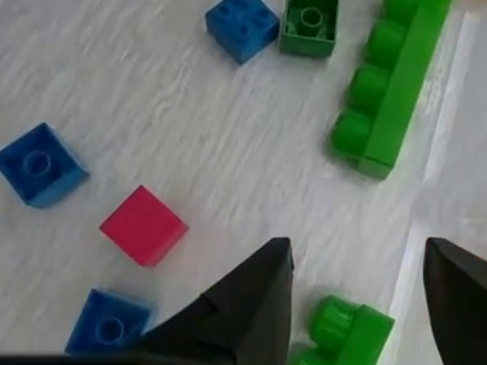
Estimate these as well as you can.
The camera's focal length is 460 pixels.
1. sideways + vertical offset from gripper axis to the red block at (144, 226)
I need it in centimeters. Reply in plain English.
The in-plane displacement from the gripper axis to the red block at (144, 226) amounts to 9.4 centimeters left and 4.4 centimeters down.
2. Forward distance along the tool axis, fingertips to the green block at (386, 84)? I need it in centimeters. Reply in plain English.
Only counting the approach direction, the green block at (386, 84) is forward of the fingertip plane by 17.9 centimeters.
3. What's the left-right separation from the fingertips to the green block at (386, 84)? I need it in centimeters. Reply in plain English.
Seen from the wrist camera, the green block at (386, 84) is offset from the fingertips by 3.4 centimeters right.
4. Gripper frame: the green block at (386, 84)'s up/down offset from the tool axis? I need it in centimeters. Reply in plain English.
In the wrist camera image, the vertical offset of the green block at (386, 84) from the gripper's pointing line is 1.6 centimeters up.
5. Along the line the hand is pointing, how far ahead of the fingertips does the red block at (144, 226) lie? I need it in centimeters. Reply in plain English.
The axial distance from the jaws to the red block at (144, 226) is 11.2 centimeters.
